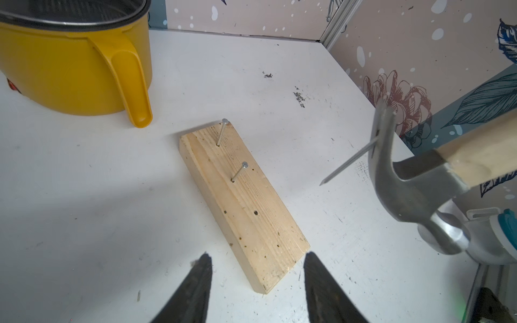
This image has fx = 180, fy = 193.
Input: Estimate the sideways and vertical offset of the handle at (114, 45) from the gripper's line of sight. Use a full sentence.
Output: Lining up the fingers on the handle at (114, 45) means moving them 13.6 cm to the left and 10.0 cm up.
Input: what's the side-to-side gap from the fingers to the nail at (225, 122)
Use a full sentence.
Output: The arm's lateral step to align the jaws with the nail at (225, 122) is 4.7 cm to the left.
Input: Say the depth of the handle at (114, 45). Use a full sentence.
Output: The depth of the handle at (114, 45) is 17.2 cm.
